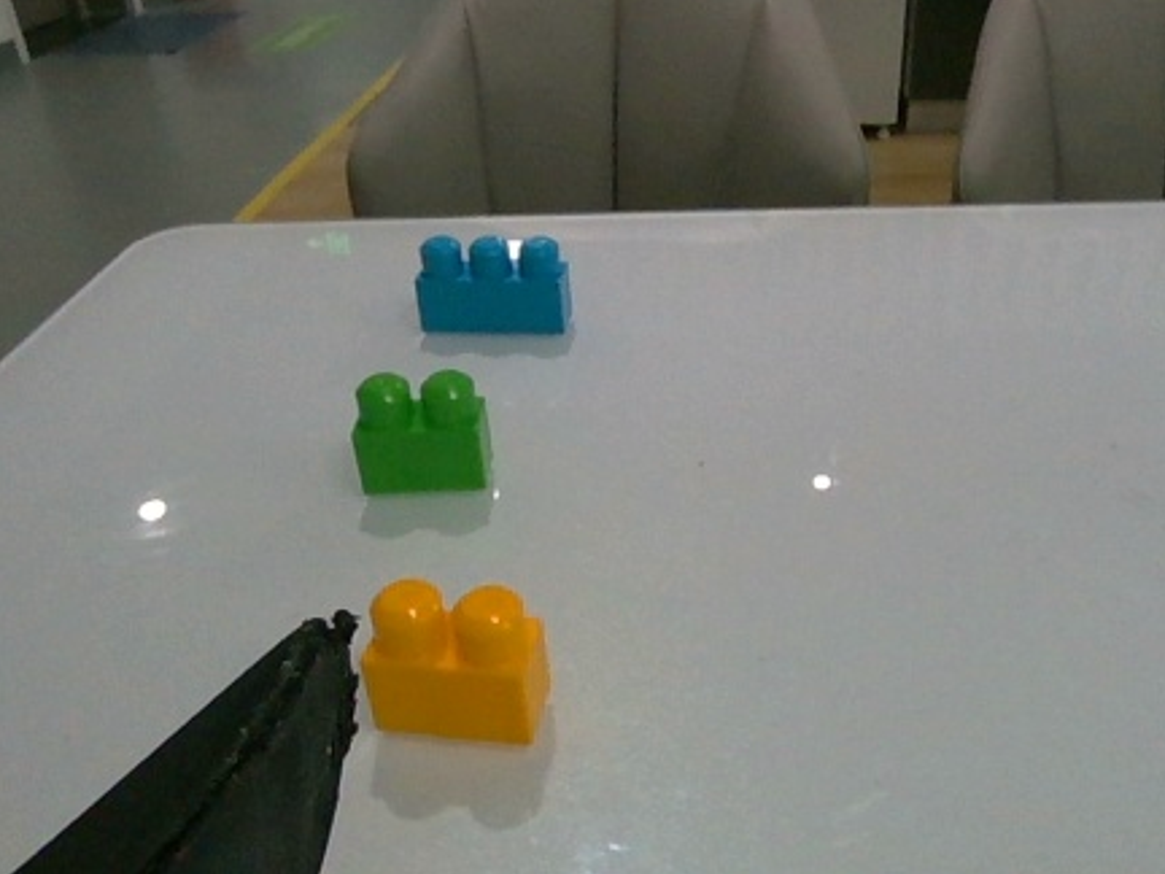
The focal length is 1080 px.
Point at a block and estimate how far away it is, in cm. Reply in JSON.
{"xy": [462, 675], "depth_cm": 39.1}
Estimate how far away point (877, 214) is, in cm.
88.1
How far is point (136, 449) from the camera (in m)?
0.61
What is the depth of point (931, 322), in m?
0.72
